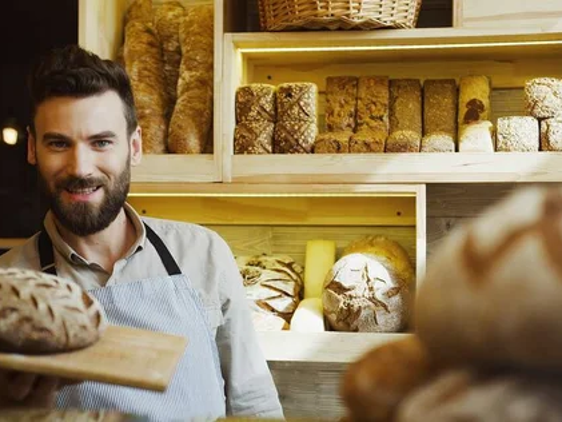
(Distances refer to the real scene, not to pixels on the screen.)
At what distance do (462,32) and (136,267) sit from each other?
121 cm

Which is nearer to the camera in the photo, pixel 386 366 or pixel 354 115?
pixel 386 366

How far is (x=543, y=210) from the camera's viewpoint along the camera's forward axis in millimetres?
376

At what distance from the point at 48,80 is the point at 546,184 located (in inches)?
59.0

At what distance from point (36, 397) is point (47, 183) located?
858 mm

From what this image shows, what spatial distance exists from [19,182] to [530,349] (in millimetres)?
2772

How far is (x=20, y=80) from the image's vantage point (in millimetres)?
2920

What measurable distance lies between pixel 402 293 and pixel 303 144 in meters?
0.53

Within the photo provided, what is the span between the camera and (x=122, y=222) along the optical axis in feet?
6.66

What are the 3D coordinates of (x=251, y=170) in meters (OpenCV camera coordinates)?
(-0.09, -0.12, 2.56)

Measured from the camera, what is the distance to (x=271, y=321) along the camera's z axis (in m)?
2.55

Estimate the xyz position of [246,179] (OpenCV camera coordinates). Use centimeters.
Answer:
(-10, -9, 256)

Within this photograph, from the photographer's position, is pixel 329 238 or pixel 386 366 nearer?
pixel 386 366

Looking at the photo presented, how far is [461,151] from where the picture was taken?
8.18ft

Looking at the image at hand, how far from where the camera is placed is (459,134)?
2553 mm

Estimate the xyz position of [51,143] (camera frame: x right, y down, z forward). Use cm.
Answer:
(-50, -15, 185)

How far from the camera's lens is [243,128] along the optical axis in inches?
102

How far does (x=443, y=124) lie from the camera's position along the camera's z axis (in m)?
2.60

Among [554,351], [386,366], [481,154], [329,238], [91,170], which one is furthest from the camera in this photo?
[329,238]

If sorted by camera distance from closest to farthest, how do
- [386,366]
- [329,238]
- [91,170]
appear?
[386,366]
[91,170]
[329,238]

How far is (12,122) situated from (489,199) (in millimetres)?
1644

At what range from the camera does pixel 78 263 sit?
75.3 inches

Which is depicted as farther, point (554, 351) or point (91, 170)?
point (91, 170)
